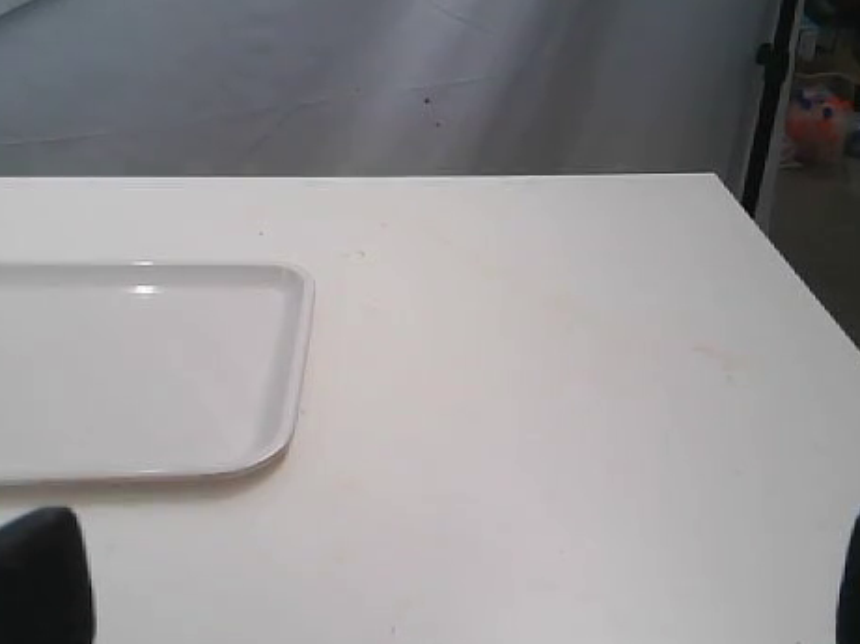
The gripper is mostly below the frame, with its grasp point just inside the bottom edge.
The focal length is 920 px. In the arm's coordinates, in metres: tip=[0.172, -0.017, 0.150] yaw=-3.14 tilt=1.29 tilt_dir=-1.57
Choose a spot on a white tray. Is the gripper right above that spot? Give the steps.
White tray: pixel (77, 372)
Going straight down, the gripper lands: below the image
Gap right in the image ≈ -0.189 m
Gap up in the image ≈ 0.305 m
Image right, in the arm's axes = (cos(yaw), sin(yaw)) = (cos(-3.14), sin(-3.14)) = (-1.000, -0.002)
Image up, in the arm's axes = (-sin(yaw), cos(yaw)) = (0.002, -1.000)
Move = gap right × image right + gap up × image up = -0.189 × (-1.000, -0.002) + 0.305 × (0.002, -1.000) = (0.190, -0.305) m
New position = tip + move = (0.172, -0.017) + (0.190, -0.305) = (0.362, -0.322) m
Length of the move = √(0.190² + (-0.305)²) = 0.359 m
Lined up (within 0.02 m)? 0.359 ≥ 0.02, so no
